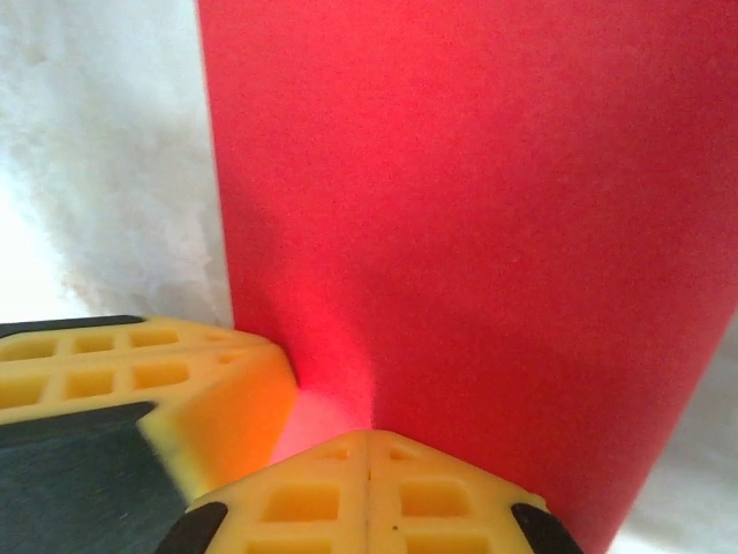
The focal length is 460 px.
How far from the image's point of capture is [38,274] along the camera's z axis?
167 mm

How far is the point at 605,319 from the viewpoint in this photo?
2.49 inches

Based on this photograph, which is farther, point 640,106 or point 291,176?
point 291,176

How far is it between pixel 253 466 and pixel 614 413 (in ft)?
0.23

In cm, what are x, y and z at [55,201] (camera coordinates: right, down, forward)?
(-9.6, -2.5, 13.7)

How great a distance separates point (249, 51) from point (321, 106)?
0.02 m

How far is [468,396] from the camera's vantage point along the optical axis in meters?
0.08

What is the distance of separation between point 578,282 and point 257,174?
2.39 inches

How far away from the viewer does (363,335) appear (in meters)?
0.09

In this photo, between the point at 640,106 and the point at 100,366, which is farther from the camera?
the point at 100,366

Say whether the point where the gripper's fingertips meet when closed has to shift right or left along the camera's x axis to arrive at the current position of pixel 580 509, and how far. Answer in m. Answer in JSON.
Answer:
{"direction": "right", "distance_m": 0.036}

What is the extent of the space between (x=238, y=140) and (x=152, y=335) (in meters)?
0.05

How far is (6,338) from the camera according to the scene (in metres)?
0.09

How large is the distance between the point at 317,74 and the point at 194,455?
2.65 inches

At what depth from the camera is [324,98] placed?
74mm

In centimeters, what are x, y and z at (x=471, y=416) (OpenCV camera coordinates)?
(1.8, 2.4, 8.2)

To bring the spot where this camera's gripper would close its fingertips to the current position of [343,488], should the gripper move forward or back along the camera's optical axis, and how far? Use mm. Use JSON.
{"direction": "back", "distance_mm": 25}

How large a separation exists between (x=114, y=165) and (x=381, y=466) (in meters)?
0.10

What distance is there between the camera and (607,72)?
0.05 m

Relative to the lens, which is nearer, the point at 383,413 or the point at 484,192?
the point at 484,192

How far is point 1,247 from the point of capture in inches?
6.90

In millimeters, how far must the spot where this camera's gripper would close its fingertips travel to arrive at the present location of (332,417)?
14

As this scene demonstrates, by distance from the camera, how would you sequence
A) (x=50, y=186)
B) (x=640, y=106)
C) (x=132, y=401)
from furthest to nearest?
(x=50, y=186)
(x=132, y=401)
(x=640, y=106)

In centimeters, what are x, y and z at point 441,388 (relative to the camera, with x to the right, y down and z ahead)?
(1.3, 2.0, 8.3)

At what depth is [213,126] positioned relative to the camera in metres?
0.09

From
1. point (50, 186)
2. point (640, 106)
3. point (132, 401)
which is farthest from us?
point (50, 186)

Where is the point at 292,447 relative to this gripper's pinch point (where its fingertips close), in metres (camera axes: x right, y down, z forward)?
(-0.020, 0.007, 0.023)
